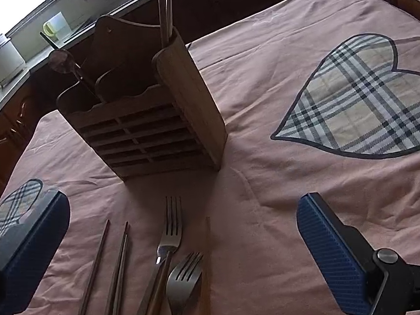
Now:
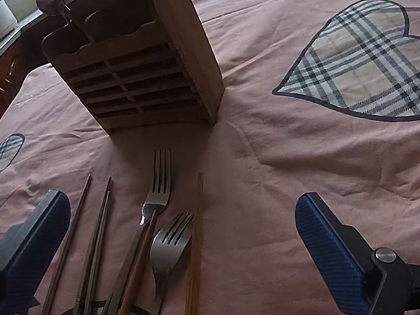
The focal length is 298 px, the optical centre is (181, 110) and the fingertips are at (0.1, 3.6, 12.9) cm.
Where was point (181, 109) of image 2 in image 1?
[188, 158]
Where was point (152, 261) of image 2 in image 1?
[168, 295]
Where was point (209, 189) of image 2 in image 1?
[215, 231]
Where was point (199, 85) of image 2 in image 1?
[202, 137]
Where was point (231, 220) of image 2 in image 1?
[235, 257]
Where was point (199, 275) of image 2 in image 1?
[209, 306]
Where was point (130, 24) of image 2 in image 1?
[137, 86]
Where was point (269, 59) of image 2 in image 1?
[267, 104]
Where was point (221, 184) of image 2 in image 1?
[226, 226]
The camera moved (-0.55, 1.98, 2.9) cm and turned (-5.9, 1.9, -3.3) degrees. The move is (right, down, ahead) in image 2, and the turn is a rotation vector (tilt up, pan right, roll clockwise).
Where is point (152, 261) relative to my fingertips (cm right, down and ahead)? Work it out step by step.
Match in image 1: (168, 295)
Lens distortion: too large to triangulate
Depth by eye ≈ 18.9 cm
Right of the camera ≈ -2.0 cm
Down from the camera ≈ 10.6 cm
From the fingertips = (right, down, depth) − fingertips = (-2.0, 10.6, 18.9) − (0.1, 3.6, 12.9) = (-2.1, 7.0, 6.0) cm
Between the fingers? no
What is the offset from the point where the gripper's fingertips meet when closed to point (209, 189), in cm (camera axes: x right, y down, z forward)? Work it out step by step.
Match in image 1: (215, 231)
Lens distortion: too large to triangulate
Depth by eye ≈ 23.0 cm
Right of the camera ≈ 2.2 cm
Down from the camera ≈ 6.3 cm
From the fingertips = (right, down, depth) − fingertips = (2.2, 6.3, 23.0) − (0.1, 3.6, 12.9) = (2.1, 2.7, 10.1) cm
Between the fingers? no
